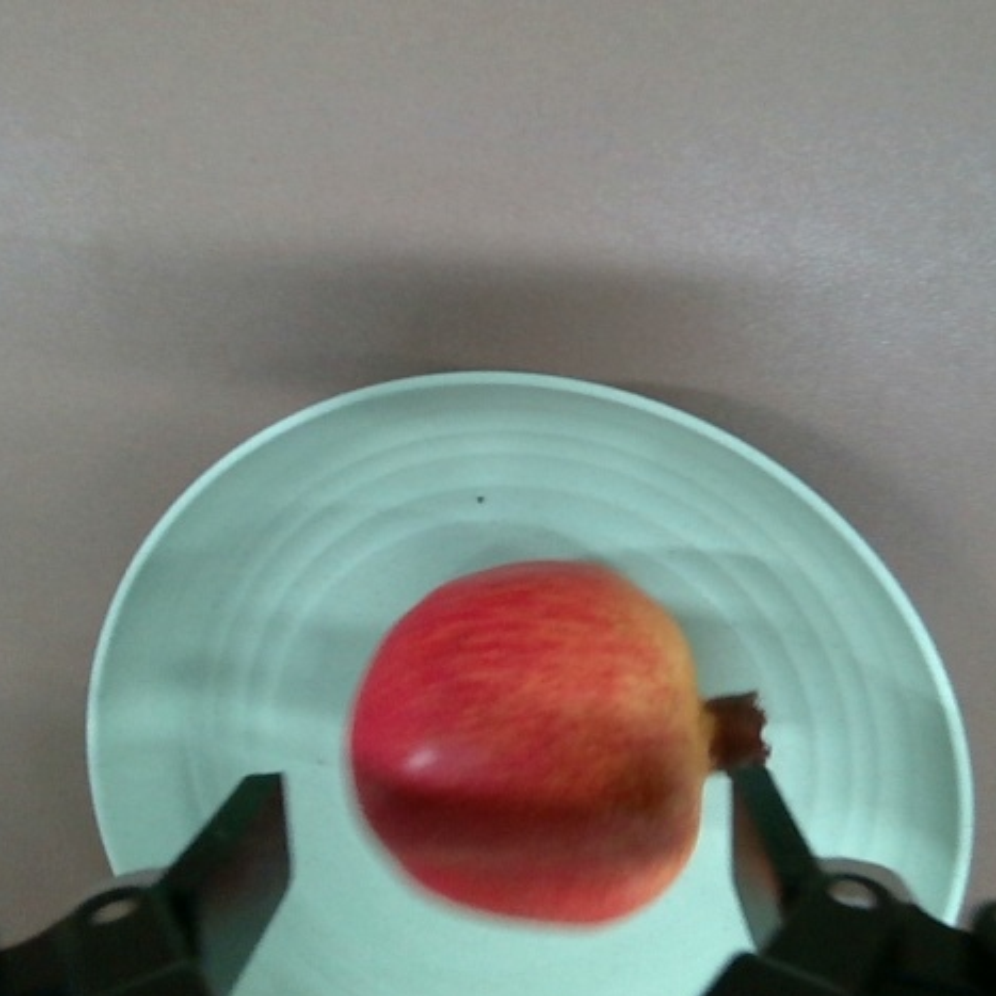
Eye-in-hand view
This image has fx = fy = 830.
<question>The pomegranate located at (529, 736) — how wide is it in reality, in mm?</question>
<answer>roughly 74 millimeters</answer>
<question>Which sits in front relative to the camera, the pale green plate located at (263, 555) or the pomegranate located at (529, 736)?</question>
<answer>the pomegranate</answer>
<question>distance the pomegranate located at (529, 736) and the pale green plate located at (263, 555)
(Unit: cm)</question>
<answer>Best guess: 10.2 centimeters.</answer>
